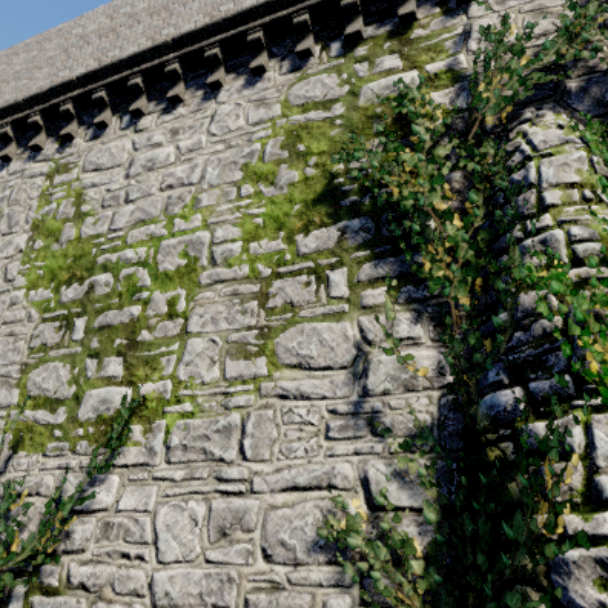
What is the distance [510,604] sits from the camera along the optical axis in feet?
13.8

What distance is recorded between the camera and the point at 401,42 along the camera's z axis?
8703mm

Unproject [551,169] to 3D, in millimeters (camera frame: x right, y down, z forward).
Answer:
(3042, -1637, 5861)

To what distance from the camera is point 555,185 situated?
5755 mm

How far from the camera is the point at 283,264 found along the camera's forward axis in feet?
25.6

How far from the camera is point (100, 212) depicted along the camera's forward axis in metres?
10.3

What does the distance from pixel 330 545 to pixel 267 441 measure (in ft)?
5.17

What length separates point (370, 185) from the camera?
725cm

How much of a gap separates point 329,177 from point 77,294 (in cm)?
526

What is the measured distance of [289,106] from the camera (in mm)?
9236

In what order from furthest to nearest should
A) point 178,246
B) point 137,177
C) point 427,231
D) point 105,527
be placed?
point 137,177 → point 178,246 → point 105,527 → point 427,231

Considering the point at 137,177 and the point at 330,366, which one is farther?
the point at 137,177

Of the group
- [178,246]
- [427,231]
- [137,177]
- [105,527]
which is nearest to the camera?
[427,231]

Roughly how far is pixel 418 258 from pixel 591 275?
7.92 feet

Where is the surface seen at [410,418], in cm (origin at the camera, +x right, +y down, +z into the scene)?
(134, 142, 599)

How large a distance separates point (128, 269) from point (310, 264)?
3731mm

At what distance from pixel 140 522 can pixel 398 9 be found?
9451mm

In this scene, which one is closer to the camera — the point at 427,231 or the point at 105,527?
the point at 427,231

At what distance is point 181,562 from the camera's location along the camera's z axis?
6508 millimetres

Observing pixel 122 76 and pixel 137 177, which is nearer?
pixel 137 177

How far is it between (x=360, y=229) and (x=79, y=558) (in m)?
6.30

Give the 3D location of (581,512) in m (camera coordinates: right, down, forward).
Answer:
(2.40, 1.80, 4.07)

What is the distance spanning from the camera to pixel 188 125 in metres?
10.3
